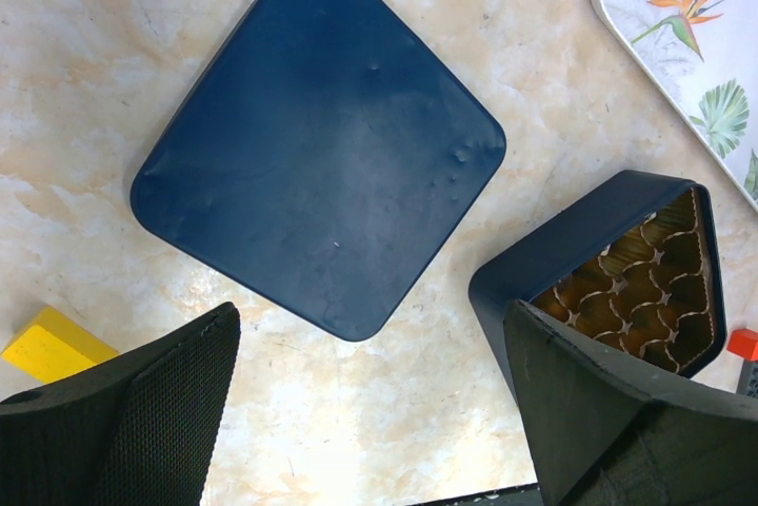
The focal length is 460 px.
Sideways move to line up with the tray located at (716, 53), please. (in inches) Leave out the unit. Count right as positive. 11.0
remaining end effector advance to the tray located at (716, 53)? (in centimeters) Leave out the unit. 27.8
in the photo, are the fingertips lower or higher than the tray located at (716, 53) lower
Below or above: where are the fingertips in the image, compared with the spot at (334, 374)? above
